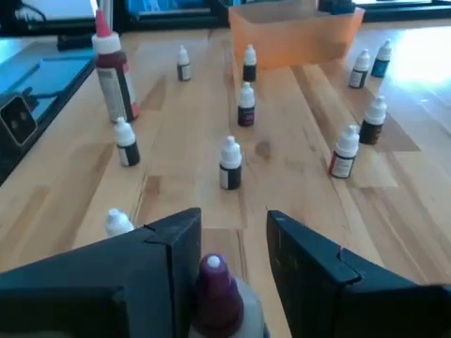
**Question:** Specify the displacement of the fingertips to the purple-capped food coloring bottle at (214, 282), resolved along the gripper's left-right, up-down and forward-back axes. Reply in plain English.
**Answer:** 0.4 in left, 0.1 in down and 1.2 in back in the gripper frame.

